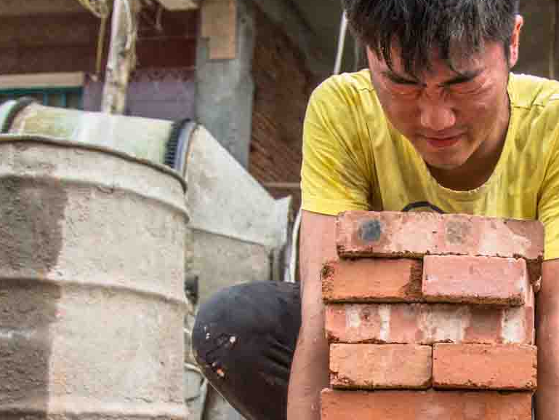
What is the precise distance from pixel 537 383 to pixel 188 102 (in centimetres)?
598

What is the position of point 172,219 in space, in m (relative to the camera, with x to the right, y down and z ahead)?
(-0.34, 0.03, 3.36)

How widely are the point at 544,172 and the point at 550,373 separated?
16.7 inches

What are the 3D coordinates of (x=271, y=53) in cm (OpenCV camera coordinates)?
(-6, -124, 822)

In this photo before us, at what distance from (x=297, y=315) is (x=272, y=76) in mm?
6223

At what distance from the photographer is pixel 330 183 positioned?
203 cm

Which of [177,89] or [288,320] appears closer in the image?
[288,320]

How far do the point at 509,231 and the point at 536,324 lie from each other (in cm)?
24

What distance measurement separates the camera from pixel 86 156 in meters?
3.09

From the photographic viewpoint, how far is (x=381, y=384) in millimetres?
1645

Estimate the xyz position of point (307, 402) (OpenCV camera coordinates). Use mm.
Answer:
(50, 338, 1796)

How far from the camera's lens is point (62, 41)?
26.2ft

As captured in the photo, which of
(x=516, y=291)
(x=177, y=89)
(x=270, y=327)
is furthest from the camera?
(x=177, y=89)

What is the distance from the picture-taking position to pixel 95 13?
23.2 ft

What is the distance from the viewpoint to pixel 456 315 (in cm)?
166

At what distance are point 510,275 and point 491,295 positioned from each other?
0.04 meters

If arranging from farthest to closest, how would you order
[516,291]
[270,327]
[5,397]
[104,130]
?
[104,130] > [5,397] > [270,327] > [516,291]

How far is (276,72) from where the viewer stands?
8330mm

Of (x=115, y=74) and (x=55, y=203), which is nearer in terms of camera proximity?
(x=55, y=203)

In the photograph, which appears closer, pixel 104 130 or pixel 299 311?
pixel 299 311

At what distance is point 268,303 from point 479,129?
63cm

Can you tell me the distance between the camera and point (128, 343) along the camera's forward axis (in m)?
3.14

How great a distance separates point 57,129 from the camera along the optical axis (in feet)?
17.3
